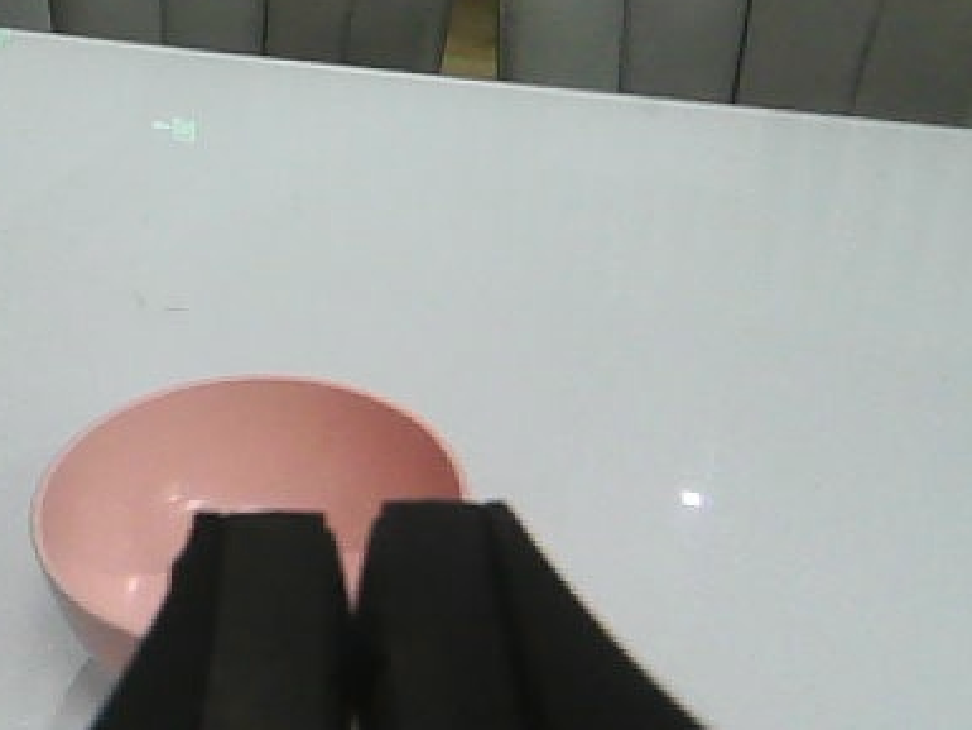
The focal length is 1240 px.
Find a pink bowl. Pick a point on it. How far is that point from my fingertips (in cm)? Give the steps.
Where the fingertips would meet: at (355, 603), depth ~ 11.7 cm
Pink bowl: at (225, 443), depth ~ 43.7 cm
Forward = object depth - fingertip depth = 43.7 - 11.7 = 32.0 cm
Right of the fingertips ~ -3.7 cm
Down from the fingertips ~ 3.2 cm
Straight-line distance = sqrt(forward**2 + right**2 + down**2) = sqrt(32.0**2 + (-3.7)**2 + 3.2**2) = 32.4 cm
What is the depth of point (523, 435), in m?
0.517
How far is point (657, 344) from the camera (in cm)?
58.7
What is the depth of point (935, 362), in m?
0.577
